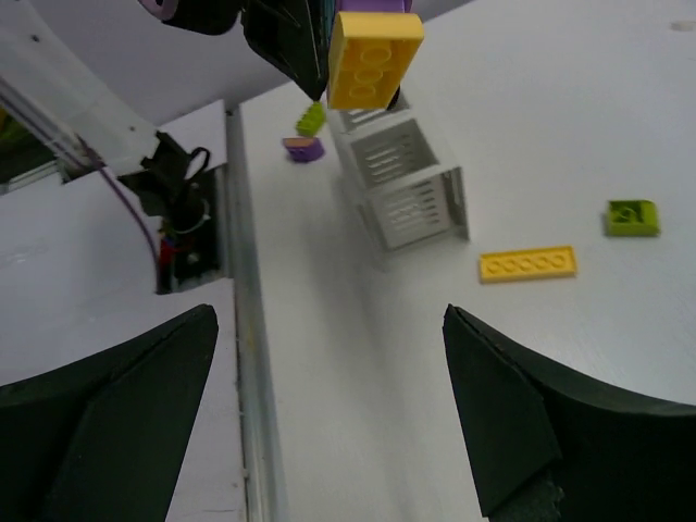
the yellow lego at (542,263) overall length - 10 cm
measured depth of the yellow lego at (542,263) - 45 cm
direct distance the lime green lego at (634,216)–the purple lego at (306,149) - 43 cm
